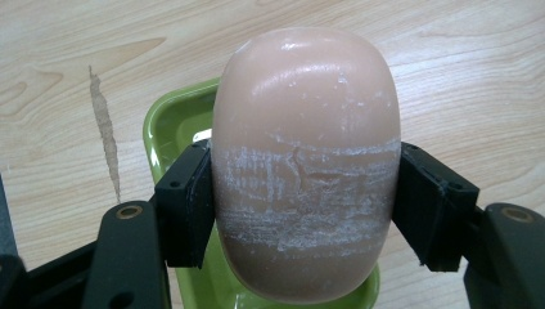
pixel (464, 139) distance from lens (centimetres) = 15.9
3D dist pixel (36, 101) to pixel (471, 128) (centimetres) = 26.9
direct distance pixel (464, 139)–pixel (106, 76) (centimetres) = 22.2
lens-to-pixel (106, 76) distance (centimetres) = 17.7
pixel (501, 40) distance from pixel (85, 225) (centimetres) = 27.3
